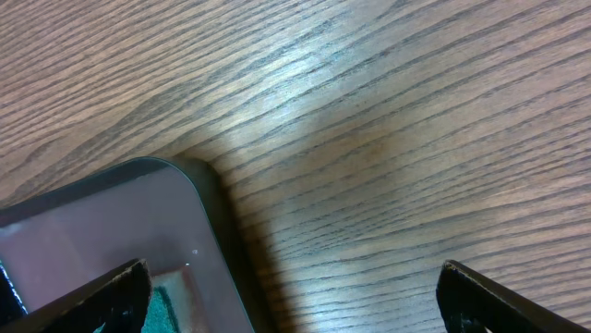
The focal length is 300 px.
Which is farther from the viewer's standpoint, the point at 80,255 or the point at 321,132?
the point at 80,255

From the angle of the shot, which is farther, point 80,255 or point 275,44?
point 80,255

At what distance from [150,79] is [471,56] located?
0.175 metres

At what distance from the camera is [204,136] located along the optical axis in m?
0.175

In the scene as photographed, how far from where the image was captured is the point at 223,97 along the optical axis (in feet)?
0.556

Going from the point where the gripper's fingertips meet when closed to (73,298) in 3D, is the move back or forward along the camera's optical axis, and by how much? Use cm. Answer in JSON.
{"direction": "back", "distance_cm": 2.8}

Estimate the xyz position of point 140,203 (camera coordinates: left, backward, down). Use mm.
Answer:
(94, -184, 23)

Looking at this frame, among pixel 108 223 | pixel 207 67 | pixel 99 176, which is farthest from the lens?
pixel 108 223

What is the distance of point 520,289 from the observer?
17.0 cm

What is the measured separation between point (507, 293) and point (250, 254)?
140mm

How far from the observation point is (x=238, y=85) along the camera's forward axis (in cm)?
16.7

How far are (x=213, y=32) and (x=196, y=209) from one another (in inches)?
4.00

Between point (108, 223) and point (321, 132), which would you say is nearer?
point (321, 132)

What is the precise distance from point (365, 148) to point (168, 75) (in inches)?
4.68

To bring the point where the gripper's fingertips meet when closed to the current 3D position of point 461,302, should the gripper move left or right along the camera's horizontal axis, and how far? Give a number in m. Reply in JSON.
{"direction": "right", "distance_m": 0.047}

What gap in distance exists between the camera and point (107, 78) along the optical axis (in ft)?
0.575

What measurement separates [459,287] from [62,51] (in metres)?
0.229

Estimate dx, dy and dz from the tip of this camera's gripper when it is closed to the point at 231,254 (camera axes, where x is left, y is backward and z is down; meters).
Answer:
(0.032, -0.060, 0.012)

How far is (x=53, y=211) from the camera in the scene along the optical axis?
0.630ft

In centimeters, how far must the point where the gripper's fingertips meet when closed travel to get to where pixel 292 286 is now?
10.0

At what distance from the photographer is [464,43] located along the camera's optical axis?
150 millimetres

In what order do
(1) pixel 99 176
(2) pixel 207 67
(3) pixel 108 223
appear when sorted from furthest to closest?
1. (3) pixel 108 223
2. (2) pixel 207 67
3. (1) pixel 99 176

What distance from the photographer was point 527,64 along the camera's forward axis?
0.149 m

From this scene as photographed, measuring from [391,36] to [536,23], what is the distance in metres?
0.069

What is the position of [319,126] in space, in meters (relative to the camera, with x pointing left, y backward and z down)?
(-0.015, -0.166, -0.022)

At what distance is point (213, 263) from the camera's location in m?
0.186

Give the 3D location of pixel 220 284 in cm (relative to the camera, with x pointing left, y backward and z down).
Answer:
(4.6, -18.9, 7.5)
